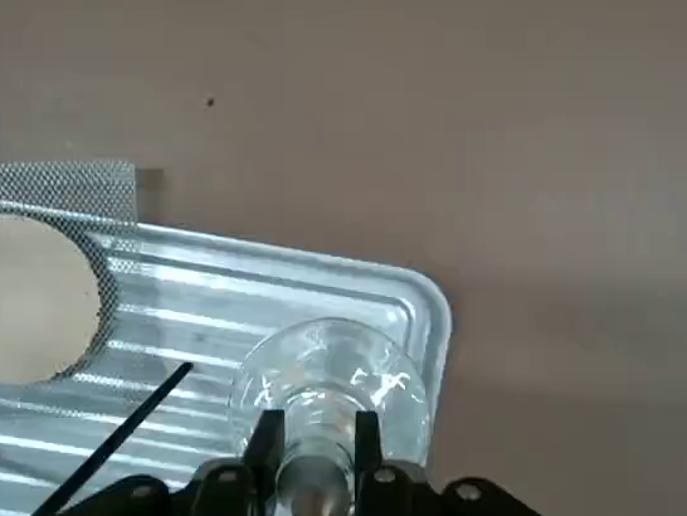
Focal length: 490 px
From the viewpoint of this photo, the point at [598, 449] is 25.3 cm away.
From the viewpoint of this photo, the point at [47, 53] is 24.4 cm away.
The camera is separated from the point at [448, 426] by 25.2 cm.
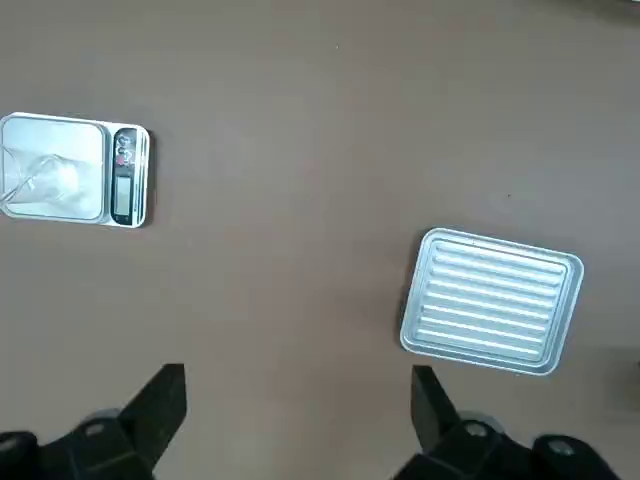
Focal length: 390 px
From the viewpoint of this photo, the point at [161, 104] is 56.8 cm away.
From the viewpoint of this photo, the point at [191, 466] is 64.1 cm away.
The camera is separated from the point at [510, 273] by 60.0 cm.
